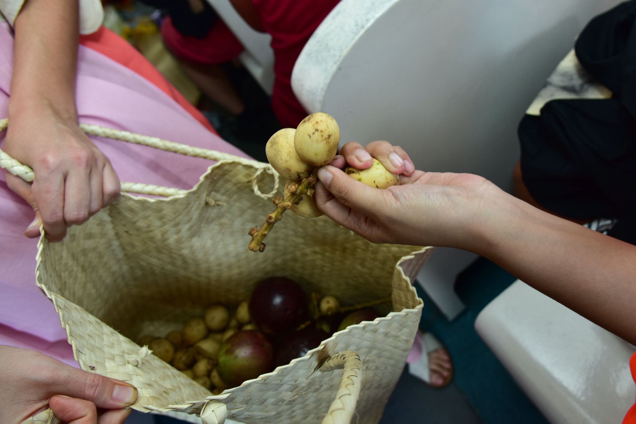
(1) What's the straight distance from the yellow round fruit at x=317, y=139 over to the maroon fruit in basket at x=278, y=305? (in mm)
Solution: 199
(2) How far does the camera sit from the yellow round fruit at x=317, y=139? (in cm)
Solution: 32.4
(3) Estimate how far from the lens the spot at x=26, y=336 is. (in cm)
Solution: 39.9
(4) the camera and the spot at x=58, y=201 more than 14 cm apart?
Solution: yes
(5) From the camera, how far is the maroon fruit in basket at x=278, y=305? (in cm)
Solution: 45.2
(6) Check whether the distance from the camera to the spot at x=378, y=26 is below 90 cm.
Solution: yes
